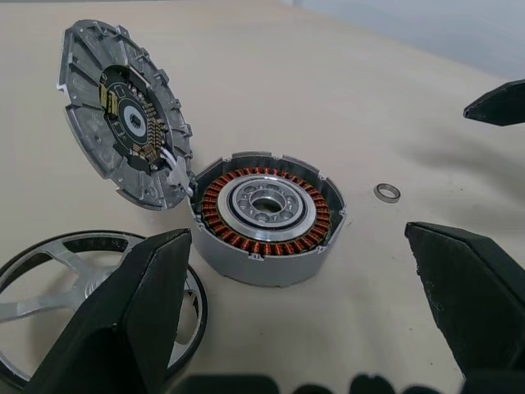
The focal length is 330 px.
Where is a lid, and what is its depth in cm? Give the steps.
Position in the image: (130, 129)
Edge pixels: (79, 21), (170, 208)
Size in the image = √((170 - 79)² + (208 - 21)²) = 208 px
True size ≈ 8.4 cm
Depth = focal length × true size / size in the image = 330 × 8.4 / 208 = 13.3 cm
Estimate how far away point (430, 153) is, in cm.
29.8
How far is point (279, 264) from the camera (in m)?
0.16
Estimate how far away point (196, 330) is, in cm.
13.5
